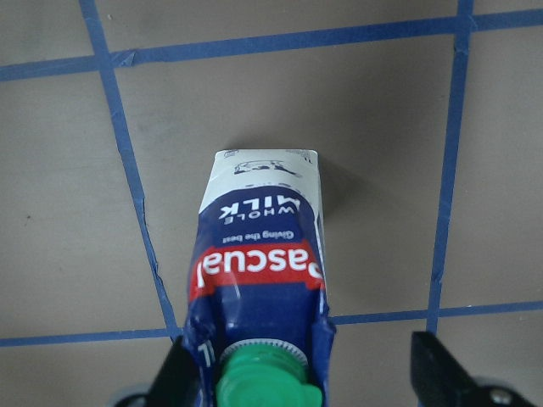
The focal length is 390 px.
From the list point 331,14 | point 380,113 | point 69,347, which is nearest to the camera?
point 331,14

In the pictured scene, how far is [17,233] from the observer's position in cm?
32.1

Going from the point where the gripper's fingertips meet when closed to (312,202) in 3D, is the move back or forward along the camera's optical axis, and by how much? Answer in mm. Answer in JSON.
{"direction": "forward", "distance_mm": 38}

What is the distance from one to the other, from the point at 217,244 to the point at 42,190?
0.744 ft

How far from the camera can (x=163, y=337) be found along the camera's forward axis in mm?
370

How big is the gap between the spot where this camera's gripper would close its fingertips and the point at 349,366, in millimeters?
256

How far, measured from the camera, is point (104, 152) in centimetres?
29.1

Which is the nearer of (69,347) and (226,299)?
(226,299)

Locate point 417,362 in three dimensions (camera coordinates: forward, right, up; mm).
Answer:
(140, 50, -58)

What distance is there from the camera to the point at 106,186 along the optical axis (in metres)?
0.30

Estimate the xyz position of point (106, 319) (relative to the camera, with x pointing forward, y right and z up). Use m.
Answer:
(0.360, -0.157, -0.109)

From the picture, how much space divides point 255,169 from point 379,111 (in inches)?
4.51

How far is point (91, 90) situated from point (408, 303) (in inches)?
12.21

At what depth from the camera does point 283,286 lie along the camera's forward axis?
134mm

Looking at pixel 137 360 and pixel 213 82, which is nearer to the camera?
pixel 213 82

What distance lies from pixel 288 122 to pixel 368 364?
253mm

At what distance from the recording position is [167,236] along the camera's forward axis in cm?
32.2

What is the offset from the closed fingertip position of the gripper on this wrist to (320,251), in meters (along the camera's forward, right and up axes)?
(0.006, 0.008, 0.039)

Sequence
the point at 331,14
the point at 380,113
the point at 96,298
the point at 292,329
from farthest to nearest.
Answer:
the point at 96,298 → the point at 380,113 → the point at 331,14 → the point at 292,329

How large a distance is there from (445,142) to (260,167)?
0.15 m

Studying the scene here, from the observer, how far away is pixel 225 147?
289mm

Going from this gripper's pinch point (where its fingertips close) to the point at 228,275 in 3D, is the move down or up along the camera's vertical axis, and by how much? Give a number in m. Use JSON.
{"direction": "up", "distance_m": 0.034}

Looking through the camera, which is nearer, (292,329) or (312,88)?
(292,329)

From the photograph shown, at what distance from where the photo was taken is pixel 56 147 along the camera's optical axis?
28.9 cm

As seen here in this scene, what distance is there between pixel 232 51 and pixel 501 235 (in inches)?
10.08

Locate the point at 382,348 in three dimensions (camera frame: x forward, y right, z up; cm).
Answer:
(37.5, 10.1, -14.1)

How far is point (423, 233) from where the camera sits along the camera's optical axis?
0.32 metres
